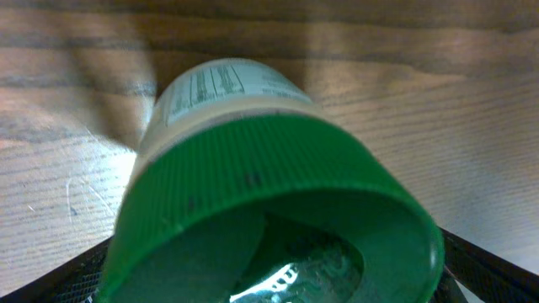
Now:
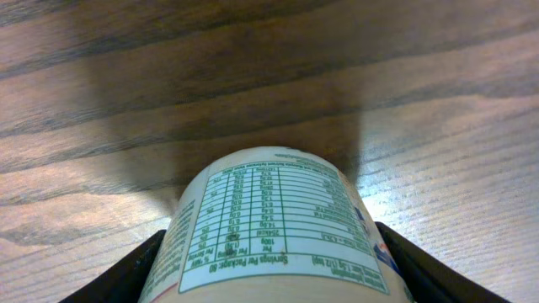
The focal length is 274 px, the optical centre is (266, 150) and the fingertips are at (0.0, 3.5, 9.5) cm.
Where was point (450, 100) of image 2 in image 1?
[394, 66]
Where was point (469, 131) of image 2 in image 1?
[403, 94]
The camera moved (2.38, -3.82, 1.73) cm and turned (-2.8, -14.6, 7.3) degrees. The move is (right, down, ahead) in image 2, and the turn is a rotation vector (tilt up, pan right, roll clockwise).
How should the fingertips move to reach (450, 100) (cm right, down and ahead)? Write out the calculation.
Same point in image 1: (394, 66)
Lens distortion: small
With the camera's turn undone = (394, 66) rotated by (2.8, 14.6, -7.3) degrees = (481, 11)
Disparity in y = 11 − 100 = -89 px
Pixels from centre = 11 − 150 = -139 px
Depth = (focal length × move down − pixels from centre × move ahead) ÷ disparity = (274 × (-3.82) − (-139) × 1.73) ÷ (-89) = (-1046.68 − (-240.47)) ÷ (-89) = -806.21 ÷ (-89) = 9.1 cm
Right of the camera = (x − centre x) × depth ÷ focal length = (450 − 266) × 9.1 ÷ 274 = 6.1 cm
Down from the camera = (y − centre y) × depth ÷ focal length = (100 − 150) × 9.1 ÷ 274 = -1.7 cm
From the fingertips = (right, down, depth) − fingertips = (6.1, -1.7, 9.1) − (0.0, 3.5, 9.5) = (6.1, -5.2, -0.4) cm
Would the fingertips close on that exact spot? no
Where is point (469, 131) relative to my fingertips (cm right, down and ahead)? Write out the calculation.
Same point in image 1: (403, 94)
Lens distortion: small
With the camera's turn undone = (403, 94) rotated by (2.8, 14.6, -7.3) degrees = (497, 43)
Disparity in y = 43 − 131 = -88 px
Pixels from centre = 43 − 150 = -107 px
Depth = (focal length × move down − pixels from centre × move ahead) ÷ disparity = (274 × (-3.82) − (-107) × 1.73) ÷ (-88) = (-1046.68 − (-185.11)) ÷ (-88) = -861.57 ÷ (-88) = 9.8 cm
Right of the camera = (x − centre x) × depth ÷ focal length = (469 − 266) × 9.8 ÷ 274 = 7.3 cm
Down from the camera = (y − centre y) × depth ÷ focal length = (131 − 150) × 9.8 ÷ 274 = -0.7 cm
From the fingertips = (right, down, depth) − fingertips = (7.3, -0.7, 9.8) − (0.0, 3.5, 9.5) = (7.3, -4.2, 0.3) cm
Would the fingertips close on that exact spot? no
